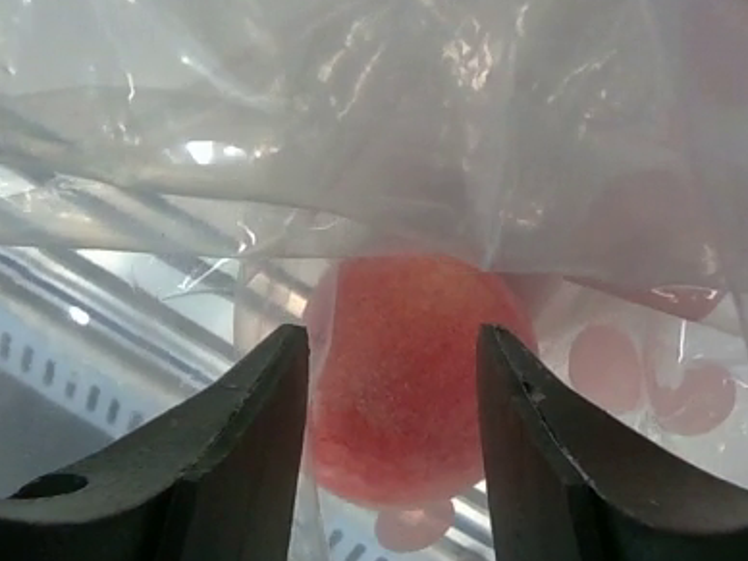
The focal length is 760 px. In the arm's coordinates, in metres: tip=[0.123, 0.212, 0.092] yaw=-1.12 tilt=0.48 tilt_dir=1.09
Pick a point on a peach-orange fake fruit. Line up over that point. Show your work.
Peach-orange fake fruit: pixel (394, 322)
Spot straight below the gripper: (492, 144)
Offset right in the image: about -0.013 m
Offset up in the image: about -0.028 m
Image right, in the arm's axes = (cos(yaw), sin(yaw)) = (cos(-1.12), sin(-1.12)) = (0.436, -0.900)
Image up, in the arm's axes = (-sin(yaw), cos(yaw)) = (0.900, 0.436)
Move = offset right * image right + offset up * image up = -0.013 * (0.436, -0.900) + (-0.028) * (0.900, 0.436) = (-0.031, -0.001) m
Goal = tip + move = (0.123, 0.212) + (-0.031, -0.001) = (0.092, 0.211) m
Length of the move = sqrt((-0.031)^2 + (-0.001)^2) = 0.031 m
Already lined up (within 0.02 m)? 0.031 >= 0.02, so no
